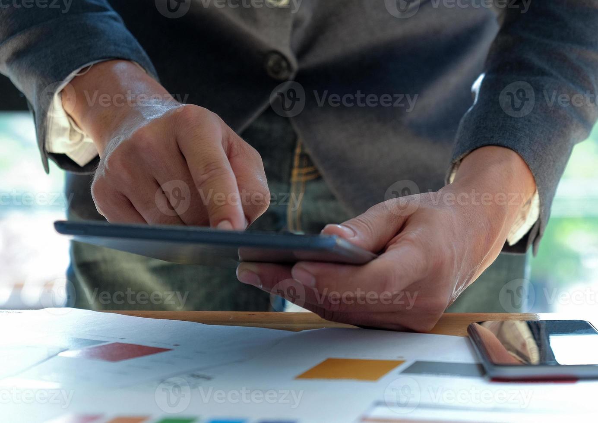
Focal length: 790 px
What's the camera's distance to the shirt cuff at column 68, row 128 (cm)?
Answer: 66.8
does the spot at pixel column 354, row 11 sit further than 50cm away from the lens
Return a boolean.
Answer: true
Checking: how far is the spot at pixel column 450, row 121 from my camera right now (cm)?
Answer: 81.8
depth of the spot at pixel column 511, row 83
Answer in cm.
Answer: 66.1
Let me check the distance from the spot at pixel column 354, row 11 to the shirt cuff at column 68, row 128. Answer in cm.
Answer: 28.9
